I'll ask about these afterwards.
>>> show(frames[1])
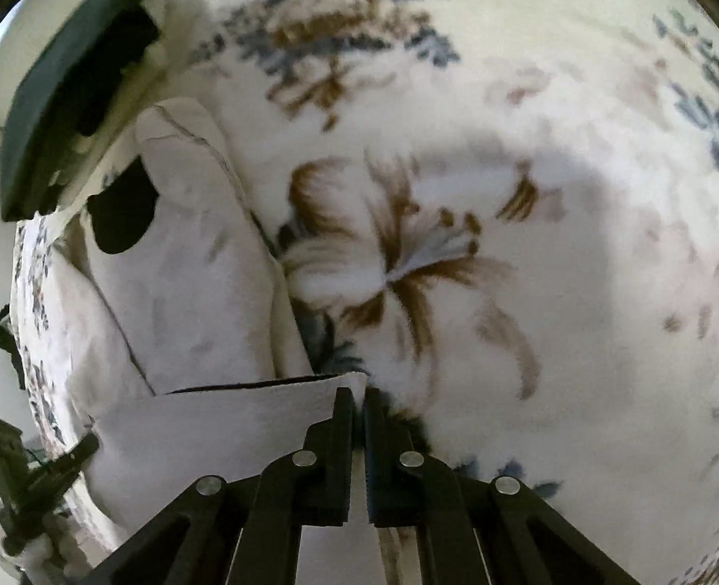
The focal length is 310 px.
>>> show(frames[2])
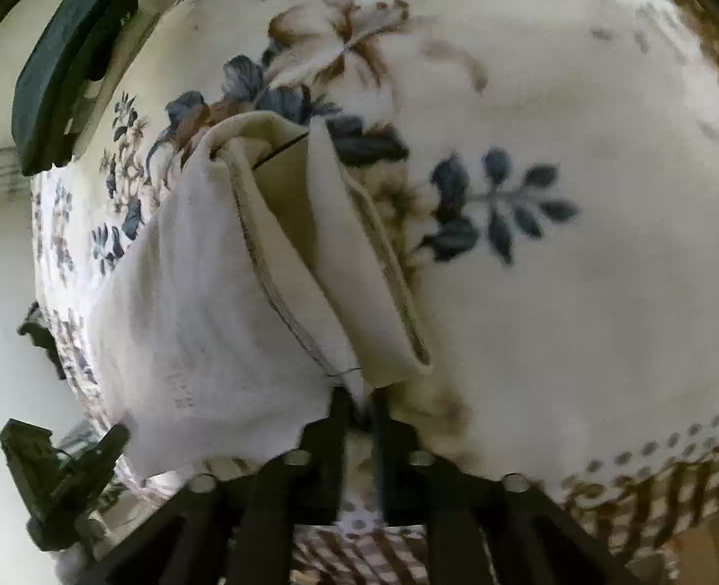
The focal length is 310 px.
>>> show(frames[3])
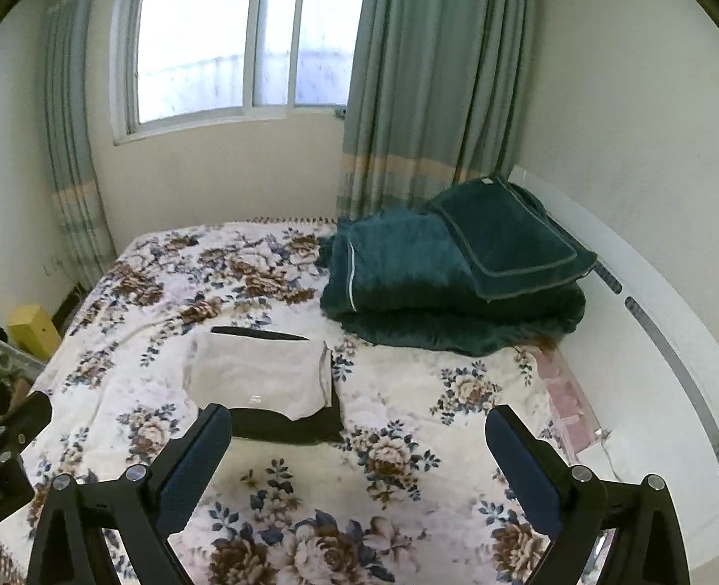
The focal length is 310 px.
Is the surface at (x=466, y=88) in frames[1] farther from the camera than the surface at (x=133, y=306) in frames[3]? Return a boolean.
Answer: false
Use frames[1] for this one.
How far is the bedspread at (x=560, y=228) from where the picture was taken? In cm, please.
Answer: 12.4 centimeters
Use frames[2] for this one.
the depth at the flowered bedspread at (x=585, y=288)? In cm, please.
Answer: 12.0 centimeters
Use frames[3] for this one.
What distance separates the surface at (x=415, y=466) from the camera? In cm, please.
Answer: 58.2 centimeters
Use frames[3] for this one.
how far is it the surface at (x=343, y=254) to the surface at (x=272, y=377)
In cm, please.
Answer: 49.1 centimeters
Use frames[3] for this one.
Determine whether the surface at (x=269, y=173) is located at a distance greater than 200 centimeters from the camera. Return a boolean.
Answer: false
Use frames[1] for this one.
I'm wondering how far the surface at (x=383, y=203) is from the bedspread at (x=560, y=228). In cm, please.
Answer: 8.9 centimeters
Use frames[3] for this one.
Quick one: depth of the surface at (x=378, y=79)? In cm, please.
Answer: 114.4 centimeters
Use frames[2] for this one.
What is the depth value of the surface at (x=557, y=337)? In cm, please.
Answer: 12.9 centimeters
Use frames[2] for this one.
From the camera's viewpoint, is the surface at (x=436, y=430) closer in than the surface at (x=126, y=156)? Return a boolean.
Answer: true
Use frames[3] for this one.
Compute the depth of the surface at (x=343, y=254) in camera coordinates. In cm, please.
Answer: 95.5 centimeters
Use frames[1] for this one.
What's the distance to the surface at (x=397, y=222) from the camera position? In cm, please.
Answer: 15.1 centimeters
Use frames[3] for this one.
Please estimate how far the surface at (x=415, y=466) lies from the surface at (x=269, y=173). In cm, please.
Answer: 143.8 centimeters
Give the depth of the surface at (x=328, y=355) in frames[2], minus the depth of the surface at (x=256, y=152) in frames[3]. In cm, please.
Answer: -126.0 centimeters
